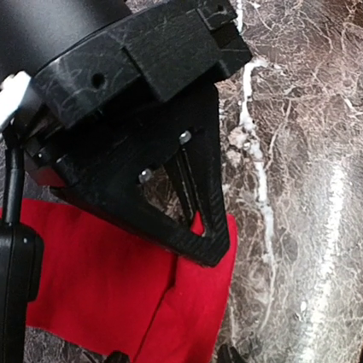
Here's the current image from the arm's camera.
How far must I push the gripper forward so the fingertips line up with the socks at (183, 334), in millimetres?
33
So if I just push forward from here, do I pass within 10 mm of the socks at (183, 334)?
no
